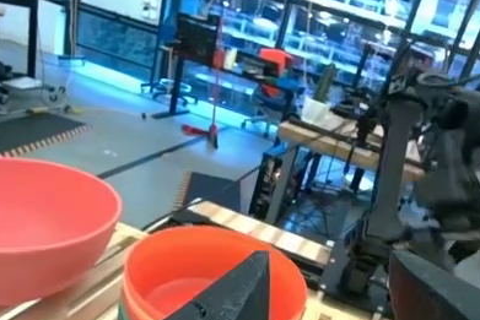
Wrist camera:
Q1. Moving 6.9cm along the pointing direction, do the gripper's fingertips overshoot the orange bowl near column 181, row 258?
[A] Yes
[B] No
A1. B

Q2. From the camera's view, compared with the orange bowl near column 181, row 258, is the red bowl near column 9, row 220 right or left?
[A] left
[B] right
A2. A

